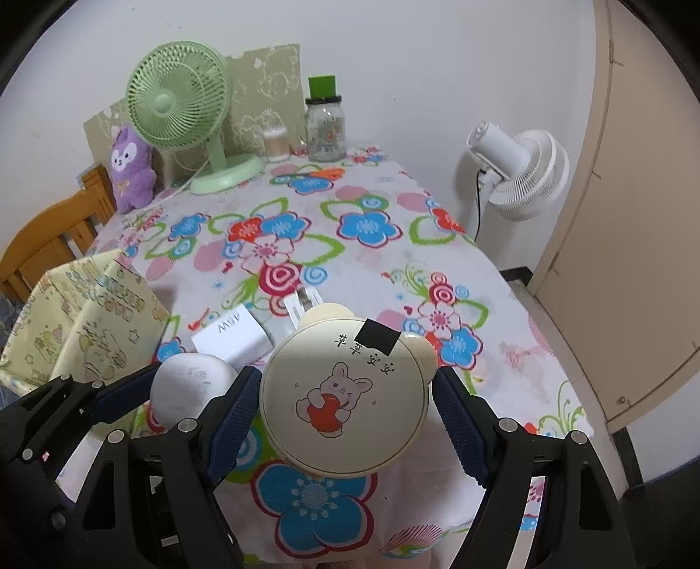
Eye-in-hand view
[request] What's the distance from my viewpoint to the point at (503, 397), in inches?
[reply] 7 in
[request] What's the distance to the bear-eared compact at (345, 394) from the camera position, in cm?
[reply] 11 cm
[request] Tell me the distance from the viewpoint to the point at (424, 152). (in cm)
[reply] 65 cm
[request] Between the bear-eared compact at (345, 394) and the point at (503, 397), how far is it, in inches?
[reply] 6 in
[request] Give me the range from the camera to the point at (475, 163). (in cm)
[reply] 70 cm
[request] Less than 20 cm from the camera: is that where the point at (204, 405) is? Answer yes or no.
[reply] yes
